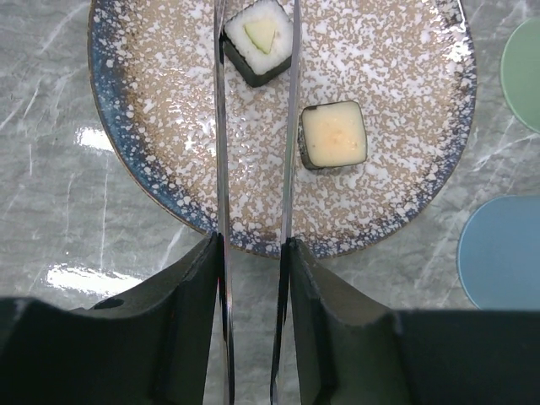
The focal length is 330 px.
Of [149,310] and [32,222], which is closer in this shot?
[149,310]

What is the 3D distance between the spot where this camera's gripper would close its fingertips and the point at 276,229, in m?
0.08

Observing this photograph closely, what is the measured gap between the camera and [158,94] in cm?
21.9

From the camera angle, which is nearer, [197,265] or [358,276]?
[197,265]

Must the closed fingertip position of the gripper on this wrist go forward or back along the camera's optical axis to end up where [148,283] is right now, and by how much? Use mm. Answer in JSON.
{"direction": "back", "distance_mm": 59}

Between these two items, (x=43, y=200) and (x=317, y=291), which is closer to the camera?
(x=317, y=291)

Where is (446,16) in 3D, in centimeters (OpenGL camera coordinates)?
(13.7, 14.5, -25.1)

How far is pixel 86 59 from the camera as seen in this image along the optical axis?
21.9cm

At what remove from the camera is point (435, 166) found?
0.25m

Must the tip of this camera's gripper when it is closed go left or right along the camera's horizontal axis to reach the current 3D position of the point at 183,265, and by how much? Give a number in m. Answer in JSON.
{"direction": "left", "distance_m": 0.021}

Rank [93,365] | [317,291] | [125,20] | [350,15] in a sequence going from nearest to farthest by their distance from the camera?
[93,365], [317,291], [125,20], [350,15]

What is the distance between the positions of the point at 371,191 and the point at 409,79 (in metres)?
0.09

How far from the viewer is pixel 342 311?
70 millimetres

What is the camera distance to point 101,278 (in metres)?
0.22

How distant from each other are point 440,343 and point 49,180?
0.24 meters

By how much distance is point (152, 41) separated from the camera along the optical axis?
21.8 cm

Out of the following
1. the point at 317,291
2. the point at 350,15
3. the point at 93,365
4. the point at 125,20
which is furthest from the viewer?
the point at 350,15

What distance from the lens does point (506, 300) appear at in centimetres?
23.6

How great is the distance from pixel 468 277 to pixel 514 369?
274mm

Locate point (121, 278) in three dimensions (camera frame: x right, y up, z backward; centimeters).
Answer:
(-10.0, -5.0, -22.3)

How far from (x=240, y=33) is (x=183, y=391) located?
19.8cm

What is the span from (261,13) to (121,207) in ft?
0.52

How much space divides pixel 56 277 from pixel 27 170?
7.2cm

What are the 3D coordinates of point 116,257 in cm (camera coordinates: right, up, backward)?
(-10.3, -3.6, -22.2)

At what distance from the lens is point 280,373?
241 millimetres

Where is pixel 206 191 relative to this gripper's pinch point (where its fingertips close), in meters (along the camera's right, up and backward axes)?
(-0.036, 0.026, -0.073)

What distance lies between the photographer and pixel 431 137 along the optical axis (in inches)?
9.97
